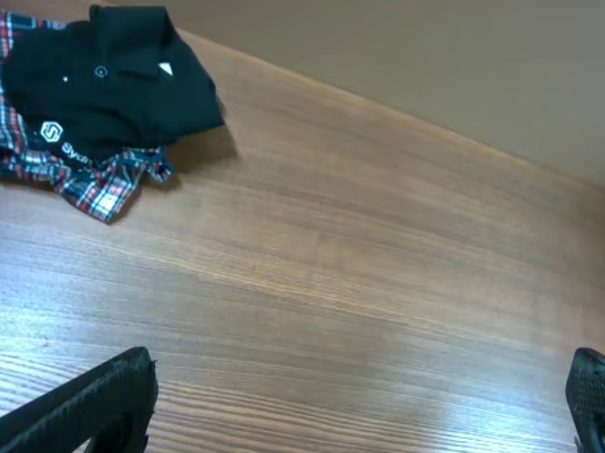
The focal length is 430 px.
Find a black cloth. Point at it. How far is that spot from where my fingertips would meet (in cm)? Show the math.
Where the fingertips would meet: pixel (360, 368), depth: about 9.5 cm
Black cloth: pixel (108, 84), depth: about 47.8 cm
Ahead = object depth - fingertip depth = 47.8 - 9.5 = 38.3 cm
Right of the fingertips: about -28.9 cm
Down from the fingertips: about -18.5 cm
Distance = sqrt(ahead^2 + right^2 + down^2) = sqrt(38.3^2 + (-28.9)^2 + (-18.5)^2) = 51.4 cm
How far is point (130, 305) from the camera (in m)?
0.47
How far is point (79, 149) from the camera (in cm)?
45.9
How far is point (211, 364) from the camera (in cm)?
47.3
